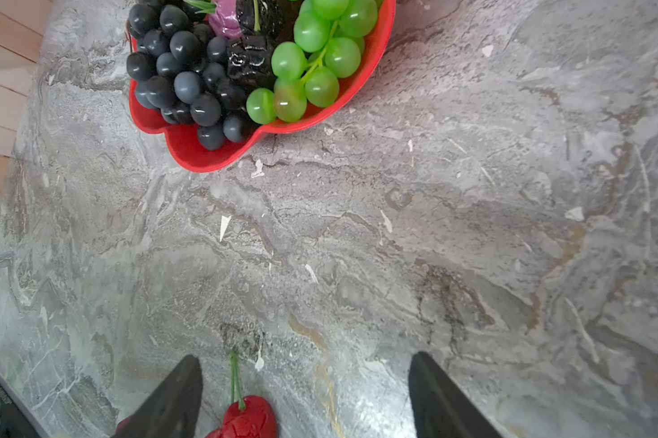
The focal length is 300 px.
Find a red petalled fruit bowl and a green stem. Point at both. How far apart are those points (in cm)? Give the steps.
Red petalled fruit bowl: at (219, 157), depth ≈ 18.4 cm
Green stem: at (234, 357), depth ≈ 20.0 cm
Offset in the image plane ≈ 12.3 cm
Depth offset = 20.0 − 18.4 = 1.6 cm
Total distance = √(offset in the image plane² + depth offset²) = √(12.3² + 1.6²) = 12.4 cm
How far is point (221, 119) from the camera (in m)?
0.19
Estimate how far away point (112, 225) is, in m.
0.31
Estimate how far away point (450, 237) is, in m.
0.15
